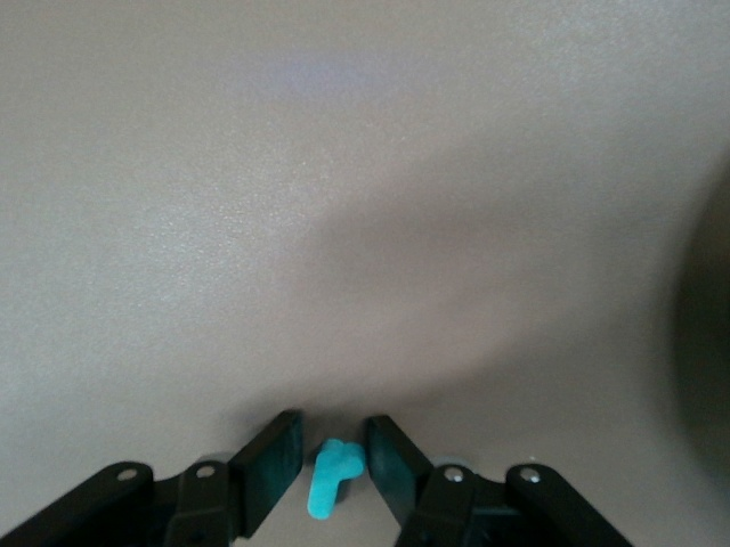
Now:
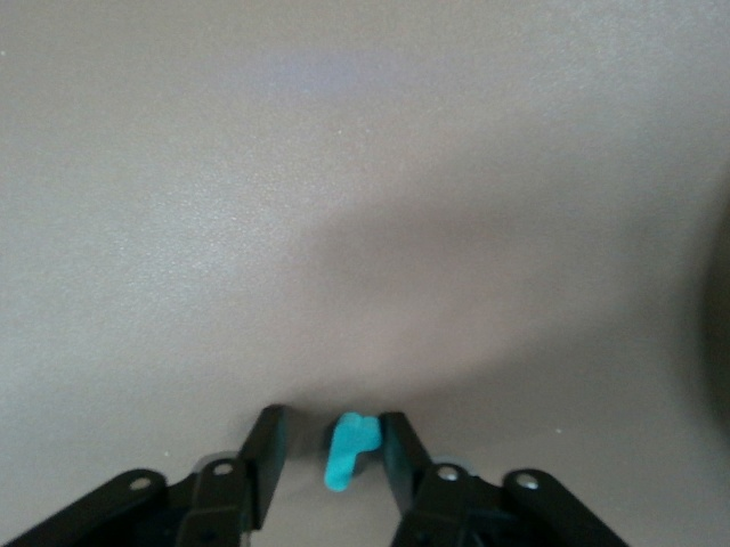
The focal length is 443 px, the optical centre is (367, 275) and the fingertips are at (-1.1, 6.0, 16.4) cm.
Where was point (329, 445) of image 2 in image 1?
[312, 471]
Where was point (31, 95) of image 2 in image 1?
out of view
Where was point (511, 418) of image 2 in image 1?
[497, 424]
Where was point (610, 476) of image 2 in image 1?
[591, 480]
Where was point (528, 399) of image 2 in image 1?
[513, 403]
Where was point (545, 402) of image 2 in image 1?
[529, 405]
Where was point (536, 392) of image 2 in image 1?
[520, 395]
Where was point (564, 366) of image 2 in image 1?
[546, 368]
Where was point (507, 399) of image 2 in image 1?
[492, 405]
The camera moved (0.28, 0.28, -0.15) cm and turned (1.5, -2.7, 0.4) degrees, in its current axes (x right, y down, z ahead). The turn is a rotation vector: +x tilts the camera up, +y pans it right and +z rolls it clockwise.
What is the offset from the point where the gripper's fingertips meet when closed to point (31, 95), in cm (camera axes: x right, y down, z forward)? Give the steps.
Match in image 1: out of view, so can't triangulate
Depth by eye ≈ 15.0 cm
Right of the camera ≈ -11.5 cm
Down from the camera ≈ -6.2 cm
Offset = (right, down, depth) - fingertips = (-11.5, -6.2, 15.0) - (-1.1, 6.0, 16.4) = (-10.4, -12.2, -1.4) cm
Between the fingers? no
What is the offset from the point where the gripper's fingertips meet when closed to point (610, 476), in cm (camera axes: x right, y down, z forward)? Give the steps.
Match in image 1: (591, 480)
Lens distortion: small, but the parallax is too slight for a reliable depth
Depth by eye ≈ 15.0 cm
Right of the camera = (x - centre x) * depth / focal length = (610 - 367) * 15.0 / 443 = 8.2 cm
Down from the camera = (y - centre y) * depth / focal length = (476 - 275) * 15.0 / 443 = 6.8 cm
Offset = (right, down, depth) - fingertips = (8.2, 6.8, 15.0) - (-1.1, 6.0, 16.4) = (9.3, 0.8, -1.4) cm
Between the fingers? no
